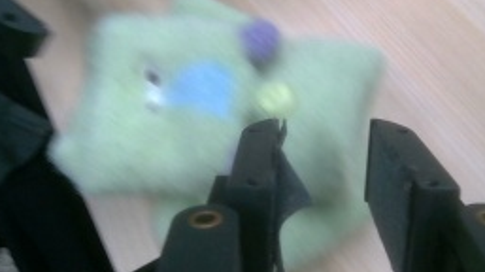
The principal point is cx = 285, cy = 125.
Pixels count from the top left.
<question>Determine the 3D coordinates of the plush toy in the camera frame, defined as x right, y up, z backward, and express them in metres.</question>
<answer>(-0.029, 0.018, -0.137)</answer>
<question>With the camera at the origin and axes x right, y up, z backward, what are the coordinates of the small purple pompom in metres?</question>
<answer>(-0.008, 0.031, -0.139)</answer>
